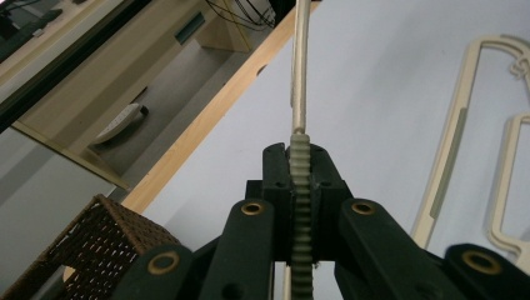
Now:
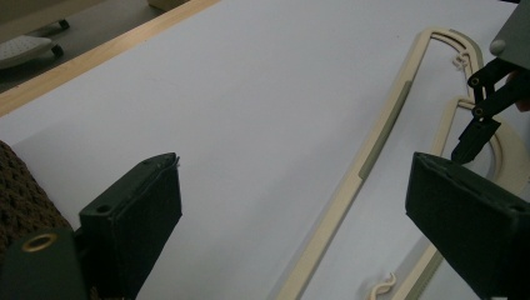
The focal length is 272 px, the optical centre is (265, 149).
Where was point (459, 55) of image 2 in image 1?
[516, 63]
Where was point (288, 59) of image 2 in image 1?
[344, 106]
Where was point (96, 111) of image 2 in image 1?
[209, 188]
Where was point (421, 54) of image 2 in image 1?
[473, 71]
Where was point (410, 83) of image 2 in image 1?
[466, 109]
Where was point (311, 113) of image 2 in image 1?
[377, 158]
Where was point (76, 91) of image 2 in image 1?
[190, 173]
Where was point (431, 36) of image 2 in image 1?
[482, 46]
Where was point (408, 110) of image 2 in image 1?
[468, 138]
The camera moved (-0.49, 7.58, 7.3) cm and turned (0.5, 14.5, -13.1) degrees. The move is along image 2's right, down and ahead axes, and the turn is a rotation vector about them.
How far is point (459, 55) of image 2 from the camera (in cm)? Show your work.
In image 1: (516, 63)
Lens distortion: small
Corrected for the turn = (516, 63) rotated by (-0.5, -14.5, 13.1) degrees = (421, 122)
Parallax in y = 122 - 55 = 67 px
Pixels from centre = 122 - 149 = -27 px
Depth = (focal length · move down - pixels from centre · move ahead) / parallax = (272 · 7.58 - (-27) · 7.3) / 67 = (2061.76 - (-197.1)) / 67 = 2258.86 / 67 = 33.7 cm
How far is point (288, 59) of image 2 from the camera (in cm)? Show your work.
In image 1: (344, 106)
Lens distortion: small
Corrected for the turn = (344, 106) rotated by (-0.5, -14.5, 13.1) degrees = (281, 121)
Parallax in y = 121 - 59 = 62 px
Pixels from centre = 121 - 149 = -28 px
Depth = (focal length · move down - pixels from centre · move ahead) / parallax = (272 · 7.58 - (-28) · 7.3) / 62 = (2061.76 - (-204.4)) / 62 = 2266.16 / 62 = 36.6 cm
